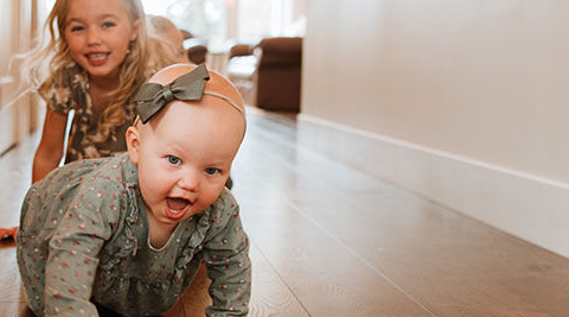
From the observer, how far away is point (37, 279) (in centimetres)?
126

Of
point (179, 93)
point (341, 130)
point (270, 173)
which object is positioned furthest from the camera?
point (341, 130)

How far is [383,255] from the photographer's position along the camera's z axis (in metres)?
1.88

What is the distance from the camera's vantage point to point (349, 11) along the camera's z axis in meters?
3.78

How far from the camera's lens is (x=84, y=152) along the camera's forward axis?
6.31 feet

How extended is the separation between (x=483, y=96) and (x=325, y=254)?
2.77 feet

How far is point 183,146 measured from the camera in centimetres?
105

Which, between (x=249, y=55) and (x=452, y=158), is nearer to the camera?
(x=452, y=158)

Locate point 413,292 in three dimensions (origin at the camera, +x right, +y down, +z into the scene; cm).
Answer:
(25, 26, 157)

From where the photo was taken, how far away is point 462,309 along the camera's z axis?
4.84ft

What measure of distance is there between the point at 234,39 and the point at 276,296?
9706mm

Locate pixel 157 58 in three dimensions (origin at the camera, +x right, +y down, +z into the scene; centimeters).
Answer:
(-30, -23, 188)

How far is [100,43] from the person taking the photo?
69.2 inches

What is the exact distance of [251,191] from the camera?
2.72 m

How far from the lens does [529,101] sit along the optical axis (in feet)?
7.10

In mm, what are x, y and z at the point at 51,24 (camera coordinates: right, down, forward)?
(-529, -304, 1803)

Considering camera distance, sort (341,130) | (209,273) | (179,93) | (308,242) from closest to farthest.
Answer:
(179,93) < (209,273) < (308,242) < (341,130)

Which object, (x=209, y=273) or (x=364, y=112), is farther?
(x=364, y=112)

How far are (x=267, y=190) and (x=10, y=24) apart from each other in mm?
1602

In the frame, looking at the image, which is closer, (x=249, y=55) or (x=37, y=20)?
(x=37, y=20)

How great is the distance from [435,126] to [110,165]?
1.79 meters

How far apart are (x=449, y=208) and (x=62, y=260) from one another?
1.74 meters

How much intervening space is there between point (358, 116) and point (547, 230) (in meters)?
1.64
